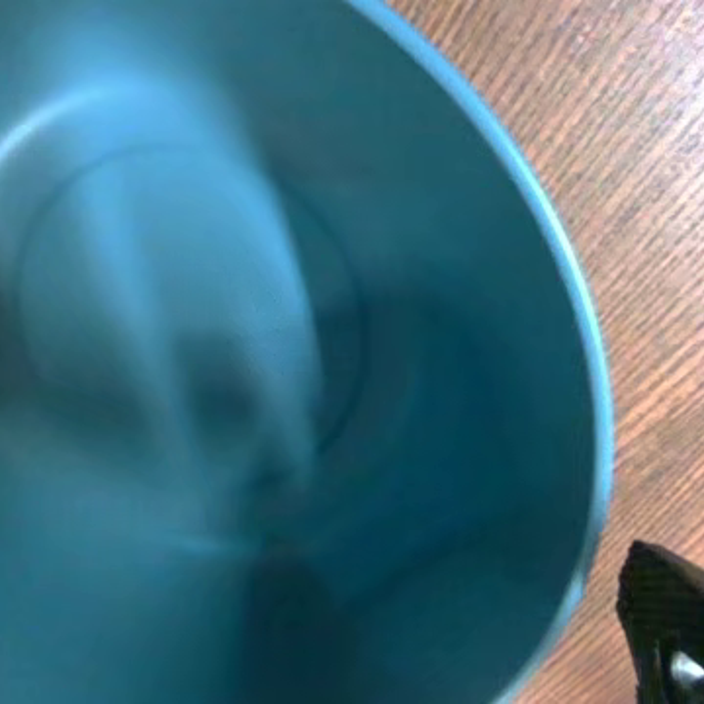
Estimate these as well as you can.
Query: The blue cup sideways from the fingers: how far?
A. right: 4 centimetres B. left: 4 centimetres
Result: B
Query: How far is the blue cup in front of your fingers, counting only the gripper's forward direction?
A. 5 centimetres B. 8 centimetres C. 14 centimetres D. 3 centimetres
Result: B
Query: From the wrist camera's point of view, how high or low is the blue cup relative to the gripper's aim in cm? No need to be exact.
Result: Up: 1 centimetre.
